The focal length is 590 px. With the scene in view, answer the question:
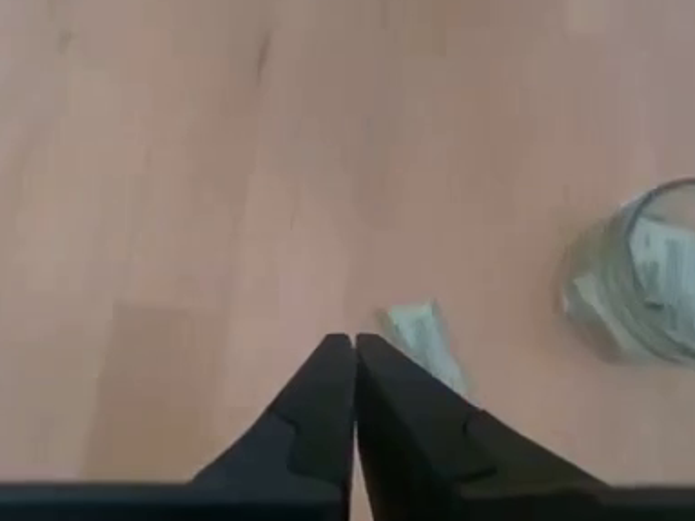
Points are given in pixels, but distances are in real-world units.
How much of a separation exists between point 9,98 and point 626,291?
265mm

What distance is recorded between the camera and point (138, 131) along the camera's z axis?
0.251 m

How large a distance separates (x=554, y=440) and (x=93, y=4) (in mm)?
279

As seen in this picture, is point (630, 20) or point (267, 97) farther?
point (630, 20)

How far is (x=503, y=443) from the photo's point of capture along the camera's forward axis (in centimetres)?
6.7

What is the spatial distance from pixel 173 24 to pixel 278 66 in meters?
0.052

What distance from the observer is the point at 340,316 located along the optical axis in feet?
0.817

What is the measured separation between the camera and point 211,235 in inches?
9.69

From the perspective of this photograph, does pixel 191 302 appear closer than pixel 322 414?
No

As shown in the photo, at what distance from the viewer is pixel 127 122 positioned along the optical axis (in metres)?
0.251

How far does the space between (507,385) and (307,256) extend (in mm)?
100

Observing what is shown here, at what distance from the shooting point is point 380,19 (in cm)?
28.7

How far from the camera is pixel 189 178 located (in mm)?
250

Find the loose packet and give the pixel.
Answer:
[421, 345]

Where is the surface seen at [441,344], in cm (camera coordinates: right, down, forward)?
(3.9, 3.5, 25.1)

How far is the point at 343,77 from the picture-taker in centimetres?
27.6

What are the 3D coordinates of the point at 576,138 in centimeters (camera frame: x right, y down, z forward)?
(10.7, -5.8, 29.2)
